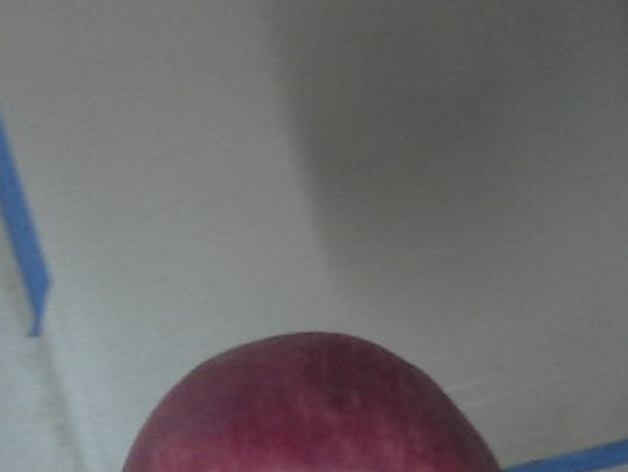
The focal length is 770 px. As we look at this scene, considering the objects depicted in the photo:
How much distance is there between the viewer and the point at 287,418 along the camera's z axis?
120 mm

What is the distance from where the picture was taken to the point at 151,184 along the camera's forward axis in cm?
26.6

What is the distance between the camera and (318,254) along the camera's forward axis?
27.4cm

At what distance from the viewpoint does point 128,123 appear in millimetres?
261

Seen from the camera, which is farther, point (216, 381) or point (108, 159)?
point (108, 159)

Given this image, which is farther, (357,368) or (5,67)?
(5,67)

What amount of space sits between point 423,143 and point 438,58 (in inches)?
1.11

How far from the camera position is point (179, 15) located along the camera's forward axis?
0.26 metres

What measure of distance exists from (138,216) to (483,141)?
0.12m

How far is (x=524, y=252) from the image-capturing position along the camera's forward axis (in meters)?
0.28

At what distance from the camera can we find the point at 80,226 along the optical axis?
0.874 feet

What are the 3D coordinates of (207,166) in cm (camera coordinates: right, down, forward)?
(-3.7, -2.4, 26.6)

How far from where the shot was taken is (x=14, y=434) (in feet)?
0.92

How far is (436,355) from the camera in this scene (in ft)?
0.93

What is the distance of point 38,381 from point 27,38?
0.401 ft

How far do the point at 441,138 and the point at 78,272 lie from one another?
0.14m

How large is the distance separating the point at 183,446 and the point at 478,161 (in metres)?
0.18

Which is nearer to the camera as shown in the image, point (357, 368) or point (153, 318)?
point (357, 368)

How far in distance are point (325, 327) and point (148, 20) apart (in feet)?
0.40

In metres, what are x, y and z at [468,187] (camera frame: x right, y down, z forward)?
(0.053, -0.016, 0.273)

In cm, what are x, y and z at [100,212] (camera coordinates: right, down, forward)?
(-7.5, -0.8, 26.6)
